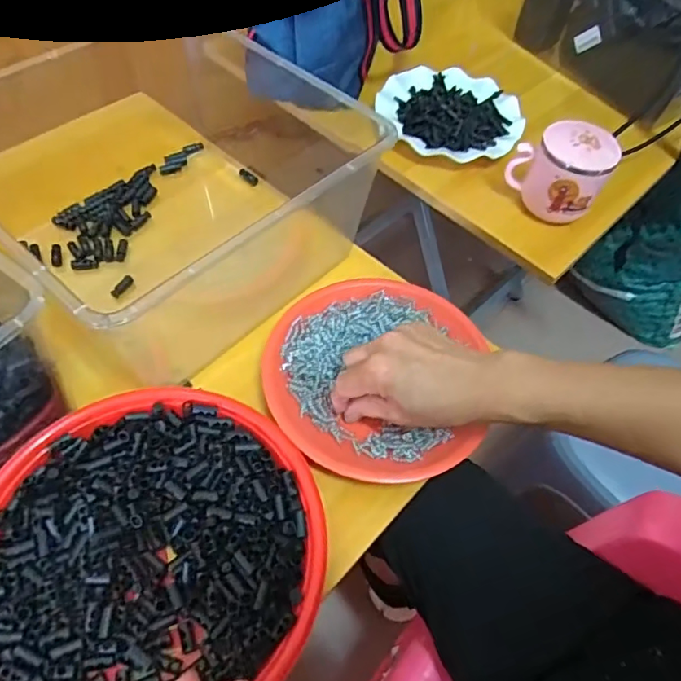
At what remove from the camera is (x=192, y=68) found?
78.3cm

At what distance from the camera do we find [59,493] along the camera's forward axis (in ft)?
1.260

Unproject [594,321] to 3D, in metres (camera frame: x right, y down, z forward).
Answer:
(0.548, -0.041, 1.148)

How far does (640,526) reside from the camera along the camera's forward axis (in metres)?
0.431

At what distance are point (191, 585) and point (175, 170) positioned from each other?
0.445 metres

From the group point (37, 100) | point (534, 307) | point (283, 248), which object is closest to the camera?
point (283, 248)

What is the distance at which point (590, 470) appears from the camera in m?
0.660

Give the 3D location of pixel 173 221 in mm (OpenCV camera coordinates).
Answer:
(-179, -128, 568)

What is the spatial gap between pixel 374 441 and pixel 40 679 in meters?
0.268

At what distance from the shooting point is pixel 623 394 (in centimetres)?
33.7

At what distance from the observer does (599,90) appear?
0.766 meters

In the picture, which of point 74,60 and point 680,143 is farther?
point 74,60

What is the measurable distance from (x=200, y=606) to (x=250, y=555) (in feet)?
0.146

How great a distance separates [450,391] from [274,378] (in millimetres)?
150

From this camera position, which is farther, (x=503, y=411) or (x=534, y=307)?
(x=534, y=307)

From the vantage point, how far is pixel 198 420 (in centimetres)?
42.2

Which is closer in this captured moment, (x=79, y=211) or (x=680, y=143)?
(x=79, y=211)

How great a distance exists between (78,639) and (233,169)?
48.0 centimetres

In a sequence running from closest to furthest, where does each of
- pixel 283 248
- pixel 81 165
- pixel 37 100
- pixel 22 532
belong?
pixel 22 532
pixel 283 248
pixel 81 165
pixel 37 100

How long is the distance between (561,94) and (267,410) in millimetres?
658

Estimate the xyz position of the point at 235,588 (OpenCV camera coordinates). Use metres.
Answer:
(-0.071, 0.169, 0.361)

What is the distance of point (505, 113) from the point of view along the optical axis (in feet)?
2.228

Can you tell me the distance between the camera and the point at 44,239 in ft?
1.754
